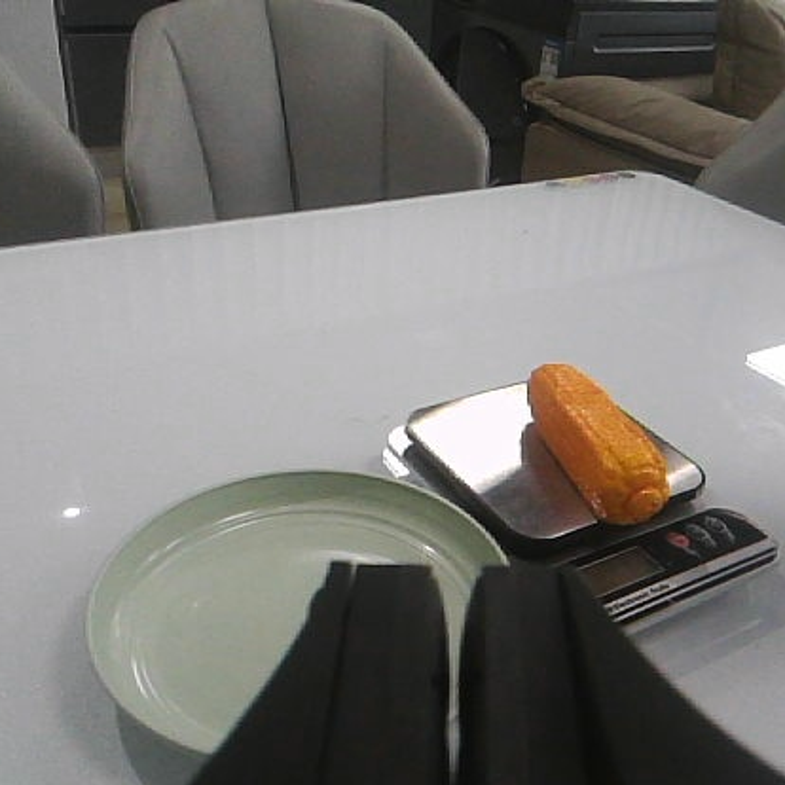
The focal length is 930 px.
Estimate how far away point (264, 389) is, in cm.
65.8
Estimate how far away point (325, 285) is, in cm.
82.4
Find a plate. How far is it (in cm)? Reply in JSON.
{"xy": [152, 666], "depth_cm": 41.5}
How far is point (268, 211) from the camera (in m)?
1.260
